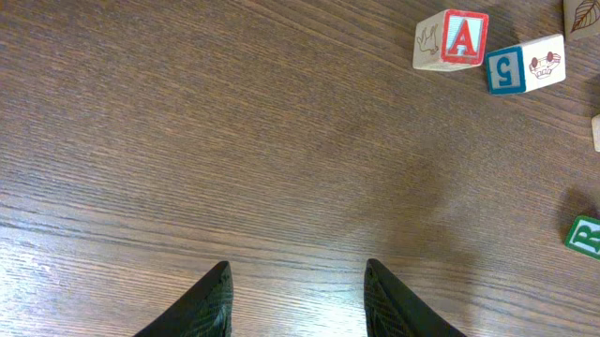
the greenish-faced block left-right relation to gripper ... Right.
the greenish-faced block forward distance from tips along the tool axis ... 0.129 m.
